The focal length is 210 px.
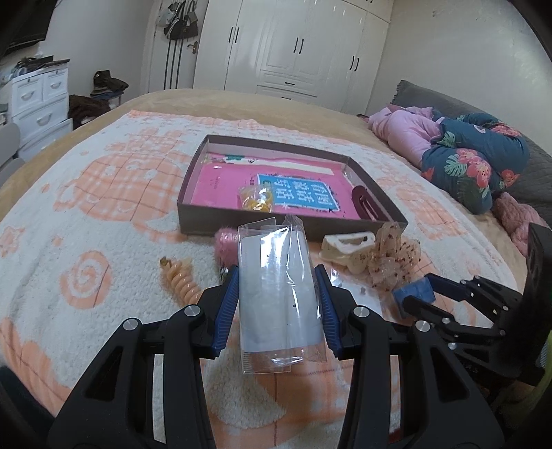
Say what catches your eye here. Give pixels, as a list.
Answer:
- clear packet (276,294)
- tray (240,220)

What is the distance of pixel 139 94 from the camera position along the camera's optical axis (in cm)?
234.5

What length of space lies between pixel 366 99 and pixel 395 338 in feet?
10.619

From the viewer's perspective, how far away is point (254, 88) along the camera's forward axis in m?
2.265

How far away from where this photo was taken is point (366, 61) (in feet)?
6.901

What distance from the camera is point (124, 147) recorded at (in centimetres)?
33.8

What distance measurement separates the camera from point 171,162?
1.062 ft

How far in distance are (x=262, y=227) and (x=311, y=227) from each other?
4.39 inches

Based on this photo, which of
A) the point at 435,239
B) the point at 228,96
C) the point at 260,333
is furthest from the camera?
the point at 228,96

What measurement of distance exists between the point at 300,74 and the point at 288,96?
0.340 metres

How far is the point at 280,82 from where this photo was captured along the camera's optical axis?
224.6 cm

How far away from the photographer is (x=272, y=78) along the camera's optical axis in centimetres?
220.3

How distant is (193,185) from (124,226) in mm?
111

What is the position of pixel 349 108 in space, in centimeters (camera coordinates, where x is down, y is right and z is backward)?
(-154.8, 102.5, -255.2)

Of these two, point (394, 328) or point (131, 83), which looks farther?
point (131, 83)

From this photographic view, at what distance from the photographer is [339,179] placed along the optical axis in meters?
0.413

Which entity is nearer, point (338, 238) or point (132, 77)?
point (338, 238)

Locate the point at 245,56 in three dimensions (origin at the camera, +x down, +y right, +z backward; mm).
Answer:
(-1954, -362, -1974)
